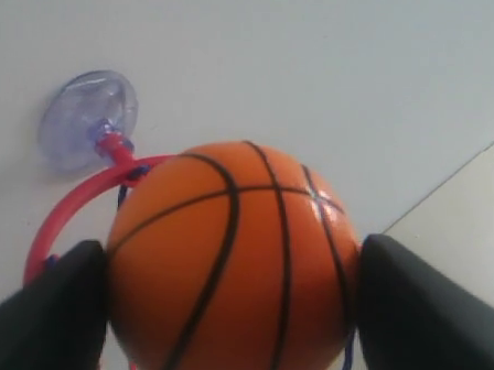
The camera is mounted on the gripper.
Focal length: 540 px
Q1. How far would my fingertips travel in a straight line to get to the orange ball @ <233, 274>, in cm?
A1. 2.1 centimeters

